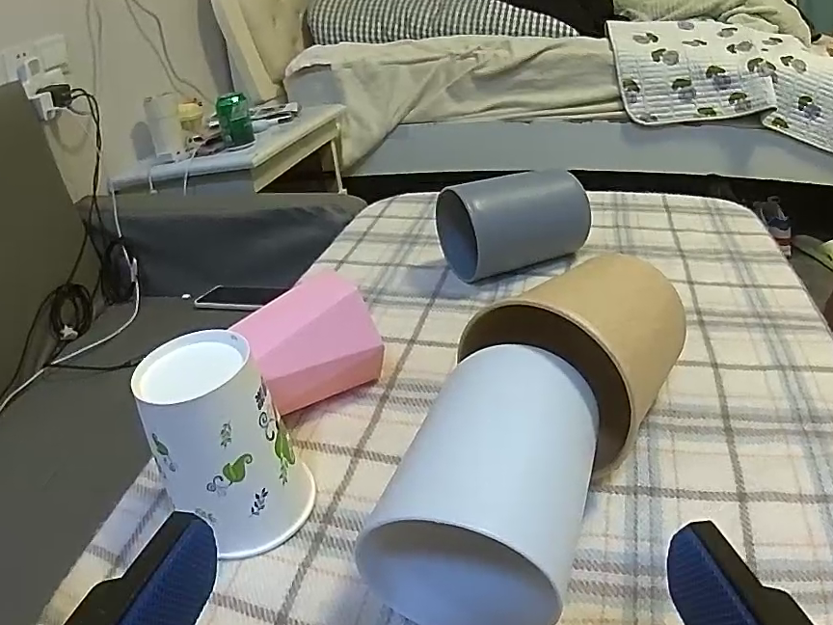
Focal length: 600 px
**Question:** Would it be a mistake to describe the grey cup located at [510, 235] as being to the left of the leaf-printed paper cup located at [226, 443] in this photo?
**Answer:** yes

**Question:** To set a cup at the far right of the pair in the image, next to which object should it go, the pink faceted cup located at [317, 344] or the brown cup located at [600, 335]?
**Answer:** the brown cup

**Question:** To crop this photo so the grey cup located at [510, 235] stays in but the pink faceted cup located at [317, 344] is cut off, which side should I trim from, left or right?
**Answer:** left

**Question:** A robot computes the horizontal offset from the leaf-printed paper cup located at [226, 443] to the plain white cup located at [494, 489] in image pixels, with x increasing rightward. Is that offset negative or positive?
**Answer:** positive

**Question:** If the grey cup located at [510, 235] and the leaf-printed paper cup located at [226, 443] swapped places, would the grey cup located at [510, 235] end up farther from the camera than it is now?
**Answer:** no

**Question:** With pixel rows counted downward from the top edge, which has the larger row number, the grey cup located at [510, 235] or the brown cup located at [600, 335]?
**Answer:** the brown cup

